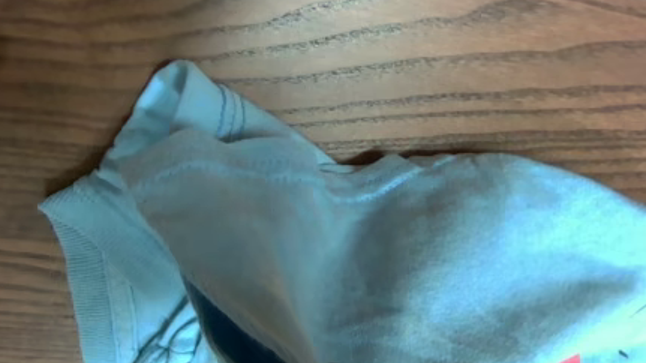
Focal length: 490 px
Please tell me the depth of the point at x=375, y=150 as seen from the camera.

20.2 centimeters

How far are the point at x=375, y=150 and the point at x=71, y=150 from each other?

11.7 centimeters

is the point at x=71, y=150 closer than 41 centimeters to the camera
(yes/no)

yes

